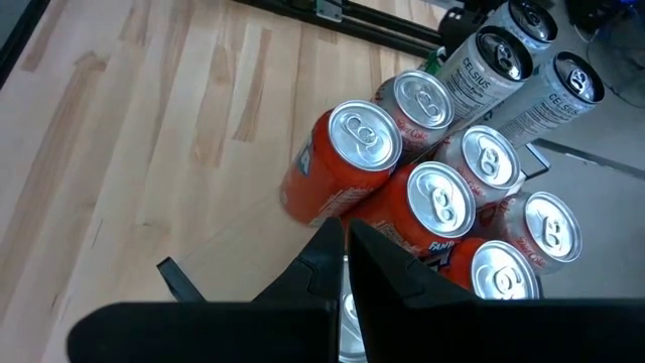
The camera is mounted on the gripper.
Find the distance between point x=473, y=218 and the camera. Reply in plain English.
It's about 0.223 metres away.

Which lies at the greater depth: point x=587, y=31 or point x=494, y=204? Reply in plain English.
Point x=587, y=31, I'd say.

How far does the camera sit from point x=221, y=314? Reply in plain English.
Around 0.036 metres.

